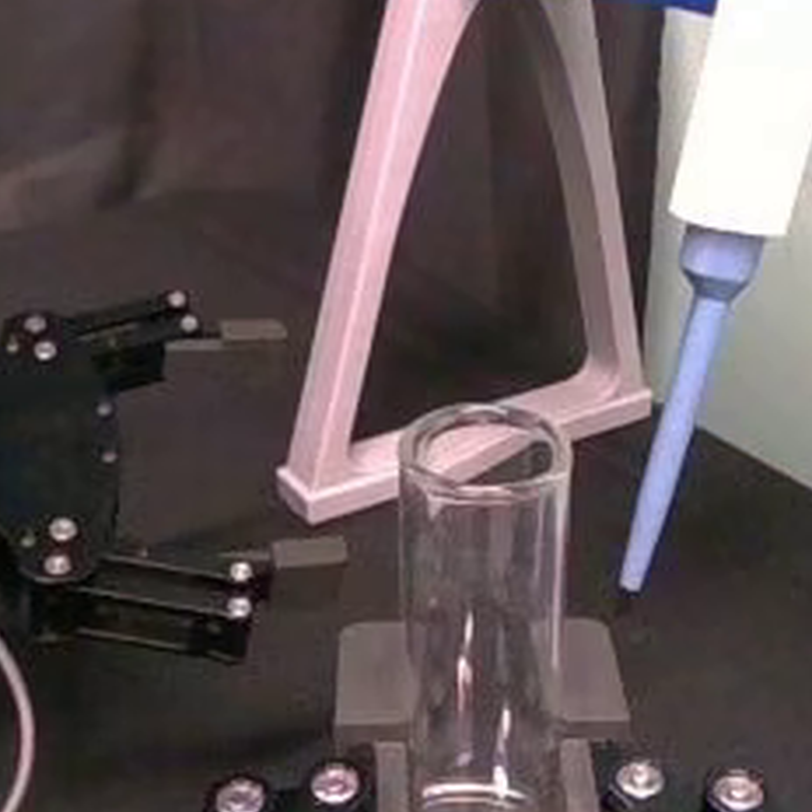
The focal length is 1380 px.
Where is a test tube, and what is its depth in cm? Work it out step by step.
Pixel: (484, 463)
Edges: (414, 675), (554, 675)
Span in the image = 554 - 414 = 140 px
Real span ~ 1.5 cm
Depth = focal length * real span / span in the image = 1380 * 1.5 / 140 = 14.8 cm
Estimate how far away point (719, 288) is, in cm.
33.5
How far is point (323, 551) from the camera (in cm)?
33.7
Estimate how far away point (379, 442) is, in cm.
54.4
